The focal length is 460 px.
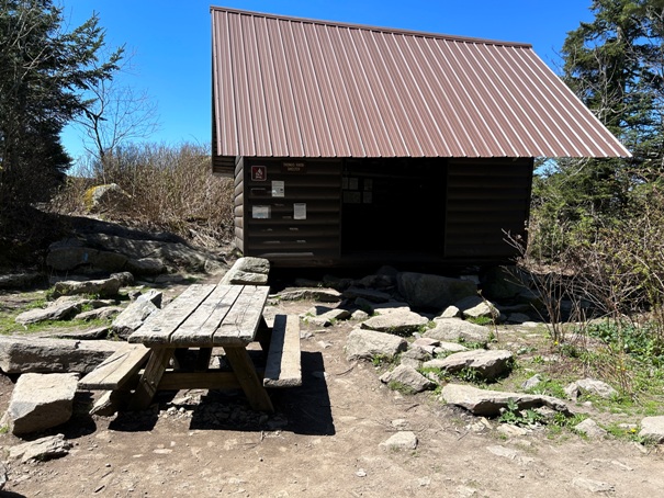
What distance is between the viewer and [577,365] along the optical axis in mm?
4699

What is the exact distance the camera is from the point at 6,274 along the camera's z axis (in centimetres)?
811

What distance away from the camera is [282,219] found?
830cm

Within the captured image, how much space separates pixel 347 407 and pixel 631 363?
3027 millimetres

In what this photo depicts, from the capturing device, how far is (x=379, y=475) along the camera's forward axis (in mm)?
2898

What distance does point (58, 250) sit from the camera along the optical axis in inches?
349

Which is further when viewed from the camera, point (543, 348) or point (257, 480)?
point (543, 348)

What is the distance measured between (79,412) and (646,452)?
4106 millimetres

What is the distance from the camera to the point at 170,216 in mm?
14047

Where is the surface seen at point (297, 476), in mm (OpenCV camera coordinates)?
(-213, 1425, 2896)

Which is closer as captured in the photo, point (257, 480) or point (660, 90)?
point (257, 480)

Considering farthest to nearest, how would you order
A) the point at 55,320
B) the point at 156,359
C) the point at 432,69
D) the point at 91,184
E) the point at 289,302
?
the point at 91,184, the point at 432,69, the point at 289,302, the point at 55,320, the point at 156,359

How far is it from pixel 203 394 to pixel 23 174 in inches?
317

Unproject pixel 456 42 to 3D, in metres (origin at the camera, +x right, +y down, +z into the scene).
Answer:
(2.97, -4.95, 11.07)

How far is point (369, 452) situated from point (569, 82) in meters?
19.1

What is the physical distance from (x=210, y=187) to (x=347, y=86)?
24.2 ft

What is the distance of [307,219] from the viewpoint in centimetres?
840

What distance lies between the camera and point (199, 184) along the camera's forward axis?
1503 centimetres

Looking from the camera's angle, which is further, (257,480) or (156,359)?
(156,359)

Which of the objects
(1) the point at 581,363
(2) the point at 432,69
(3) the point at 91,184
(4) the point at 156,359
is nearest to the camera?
(4) the point at 156,359

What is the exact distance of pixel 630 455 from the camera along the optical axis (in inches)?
122

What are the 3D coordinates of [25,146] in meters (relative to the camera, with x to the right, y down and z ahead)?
(-6.48, -2.17, 9.79)

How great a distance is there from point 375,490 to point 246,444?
1.03 m
